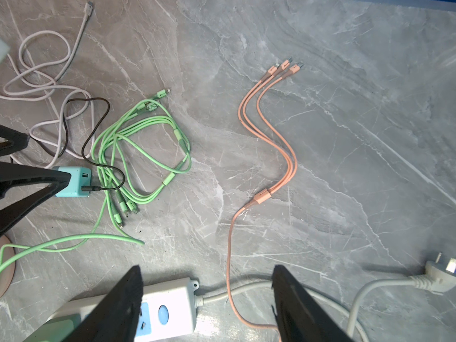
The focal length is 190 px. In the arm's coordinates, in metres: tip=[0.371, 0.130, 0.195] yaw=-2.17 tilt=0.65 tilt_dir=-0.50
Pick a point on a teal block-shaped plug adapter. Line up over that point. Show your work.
Teal block-shaped plug adapter: pixel (81, 173)
Going straight down, the gripper lands at: (214, 226)
Error right in the picture ~ -0.187 m
Error up in the picture ~ 0.071 m
Picture right, in the arm's axes = (cos(yaw), sin(yaw)) = (cos(-2.17), sin(-2.17)) = (-0.564, -0.826)
Picture up, in the arm's axes = (-sin(yaw), cos(yaw)) = (0.826, -0.564)
Move = error right * picture right + error up * picture up = -0.187 * (-0.564, -0.826) + 0.071 * (0.826, -0.564) = (0.164, 0.114) m
Goal = tip + move = (0.371, 0.130) + (0.164, 0.114) = (0.535, 0.244) m
Length of the move = sqrt(0.164**2 + 0.114**2) = 0.200 m
Lined up to begin with (within 0.02 m)? 0.200 >= 0.02, so no
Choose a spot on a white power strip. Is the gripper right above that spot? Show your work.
White power strip: pixel (167, 319)
Going straight down, the gripper lands at: (214, 226)
Error right in the picture ~ -0.058 m
Error up in the picture ~ -0.099 m
Picture right, in the arm's axes = (cos(yaw), sin(yaw)) = (cos(-2.17), sin(-2.17)) = (-0.564, -0.826)
Picture up, in the arm's axes = (-sin(yaw), cos(yaw)) = (0.826, -0.564)
Move = error right * picture right + error up * picture up = -0.058 * (-0.564, -0.826) + (-0.099) * (0.826, -0.564) = (-0.049, 0.104) m
Goal = tip + move = (0.371, 0.130) + (-0.049, 0.104) = (0.322, 0.234) m
Length of the move = sqrt((-0.049)**2 + 0.104**2) = 0.115 m
Lined up (within 0.02 m)? 0.115 >= 0.02, so no
